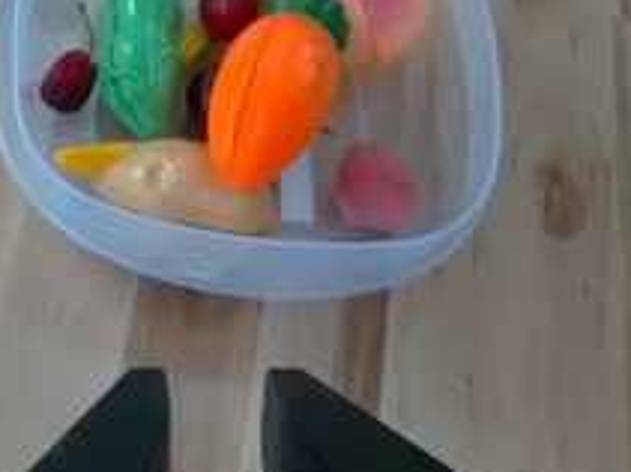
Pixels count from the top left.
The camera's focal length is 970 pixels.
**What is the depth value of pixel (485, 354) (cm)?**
34.9 cm

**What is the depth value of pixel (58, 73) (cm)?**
33.2 cm

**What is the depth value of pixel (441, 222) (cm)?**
34.2 cm

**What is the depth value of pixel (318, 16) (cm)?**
33.5 cm

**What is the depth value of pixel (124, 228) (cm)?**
29.1 cm

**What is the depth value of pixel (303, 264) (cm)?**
29.3 cm

